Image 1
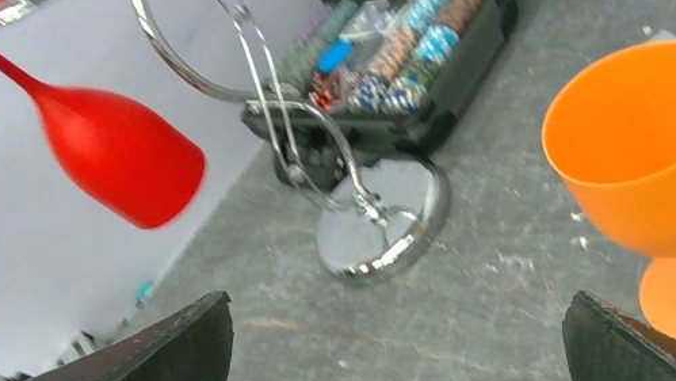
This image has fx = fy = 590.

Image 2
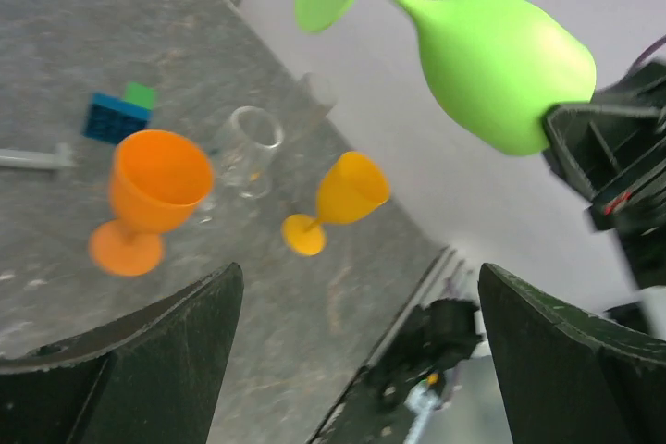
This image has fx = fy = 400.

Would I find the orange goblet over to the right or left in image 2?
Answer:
left
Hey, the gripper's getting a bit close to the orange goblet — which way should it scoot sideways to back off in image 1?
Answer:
left
